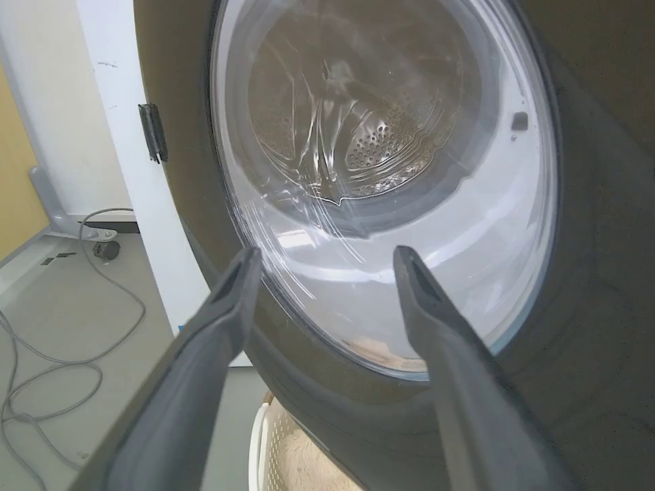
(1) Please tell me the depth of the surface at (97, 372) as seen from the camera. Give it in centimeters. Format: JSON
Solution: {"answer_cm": 65}
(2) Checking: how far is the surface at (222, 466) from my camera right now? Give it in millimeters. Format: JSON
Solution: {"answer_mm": 512}
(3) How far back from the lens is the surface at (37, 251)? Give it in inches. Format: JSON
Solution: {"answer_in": 37}
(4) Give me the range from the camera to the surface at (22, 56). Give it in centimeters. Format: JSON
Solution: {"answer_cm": 75}
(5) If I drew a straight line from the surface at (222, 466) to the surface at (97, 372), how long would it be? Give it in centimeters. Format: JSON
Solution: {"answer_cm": 33}
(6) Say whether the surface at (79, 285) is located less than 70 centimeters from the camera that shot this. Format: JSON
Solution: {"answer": false}
